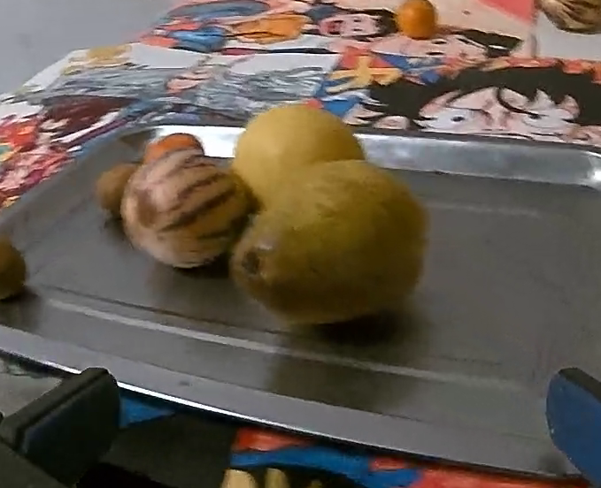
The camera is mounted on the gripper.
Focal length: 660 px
Point (1,267) lies at roughly 26.3cm from the camera.
The camera is separated from point (344,434) by 17.7cm.
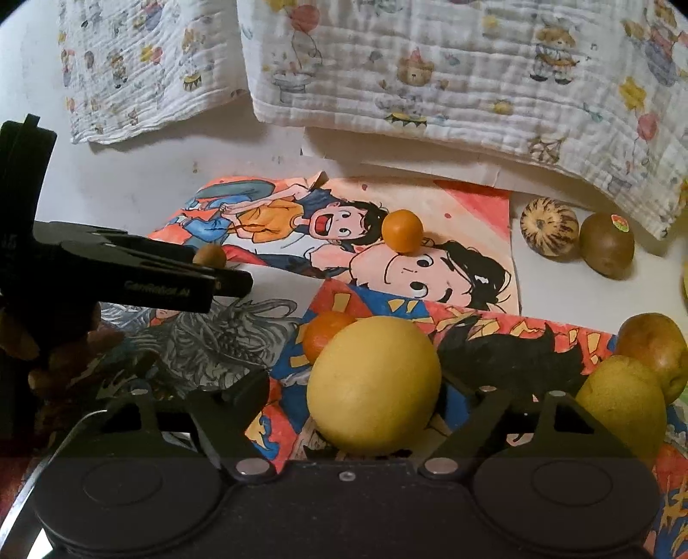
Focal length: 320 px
Point (414,36) lies at roughly 19.3cm from the camera.
The camera is separated from point (382,281) by 22.9cm.
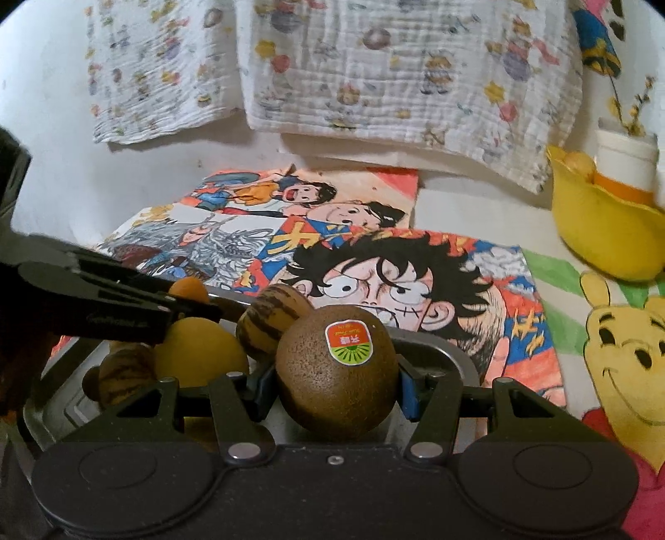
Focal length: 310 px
Point (296,106) lies at roughly 36.6cm from the camera.
The camera is separated from point (390,387) by 11.0cm.
